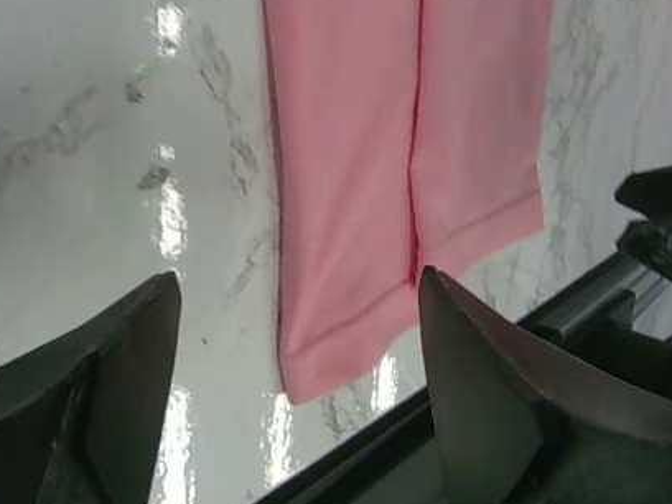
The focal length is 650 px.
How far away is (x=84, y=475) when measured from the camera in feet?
0.279

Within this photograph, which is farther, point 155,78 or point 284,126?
point 284,126

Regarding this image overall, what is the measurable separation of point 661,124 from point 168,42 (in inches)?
22.05

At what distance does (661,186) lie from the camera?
273mm

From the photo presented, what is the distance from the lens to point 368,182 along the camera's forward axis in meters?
0.264

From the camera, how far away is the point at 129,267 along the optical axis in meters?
0.183

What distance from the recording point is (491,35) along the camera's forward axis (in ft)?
1.028

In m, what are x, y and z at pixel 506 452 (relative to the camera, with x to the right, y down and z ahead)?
(0.022, 0.026, 0.087)

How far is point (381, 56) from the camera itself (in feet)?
0.815

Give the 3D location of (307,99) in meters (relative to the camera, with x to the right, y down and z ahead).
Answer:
(-0.010, -0.053, 0.221)

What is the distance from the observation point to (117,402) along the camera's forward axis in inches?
3.90

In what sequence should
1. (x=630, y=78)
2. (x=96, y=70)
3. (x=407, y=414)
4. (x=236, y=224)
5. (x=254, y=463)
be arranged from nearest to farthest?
(x=96, y=70), (x=236, y=224), (x=254, y=463), (x=407, y=414), (x=630, y=78)

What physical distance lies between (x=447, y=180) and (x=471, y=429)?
0.220 metres

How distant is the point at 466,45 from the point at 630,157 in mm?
319

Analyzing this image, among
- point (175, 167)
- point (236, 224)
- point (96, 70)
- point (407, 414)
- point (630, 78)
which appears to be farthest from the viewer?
point (630, 78)

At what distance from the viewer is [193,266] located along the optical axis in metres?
0.202

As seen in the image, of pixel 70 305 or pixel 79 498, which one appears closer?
pixel 79 498

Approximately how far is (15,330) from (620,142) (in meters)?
0.488

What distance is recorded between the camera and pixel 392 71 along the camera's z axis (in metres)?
0.257

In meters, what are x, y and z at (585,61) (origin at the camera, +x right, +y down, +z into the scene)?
(0.163, -0.125, 0.421)

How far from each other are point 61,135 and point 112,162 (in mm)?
16

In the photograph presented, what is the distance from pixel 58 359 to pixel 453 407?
0.066 metres

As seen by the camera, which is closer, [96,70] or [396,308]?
[96,70]
